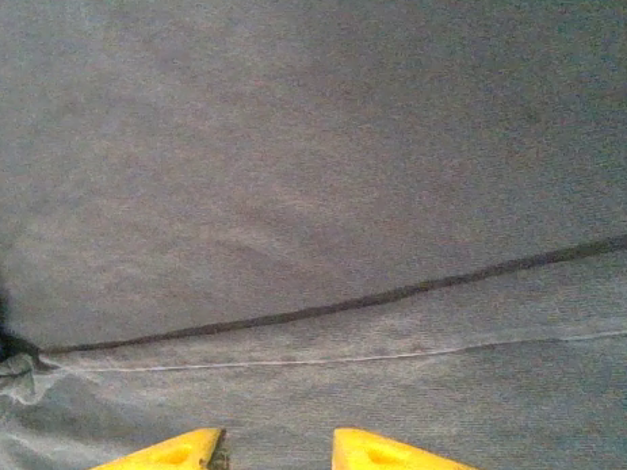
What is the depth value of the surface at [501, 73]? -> 15.5 centimetres
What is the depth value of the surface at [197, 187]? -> 22.0 centimetres
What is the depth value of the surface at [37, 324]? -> 30.3 centimetres
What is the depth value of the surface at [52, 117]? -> 26.2 centimetres
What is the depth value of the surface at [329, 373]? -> 20.2 centimetres
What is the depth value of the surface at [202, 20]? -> 20.4 centimetres
